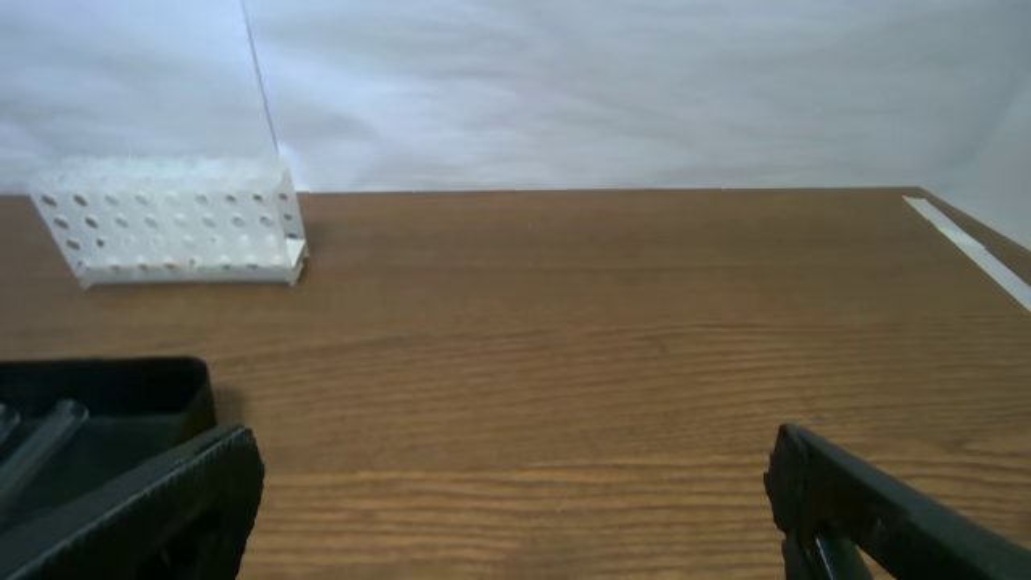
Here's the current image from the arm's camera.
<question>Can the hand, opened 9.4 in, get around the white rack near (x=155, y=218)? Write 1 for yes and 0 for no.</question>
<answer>1</answer>
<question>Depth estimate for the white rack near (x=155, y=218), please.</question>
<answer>16.2 in</answer>
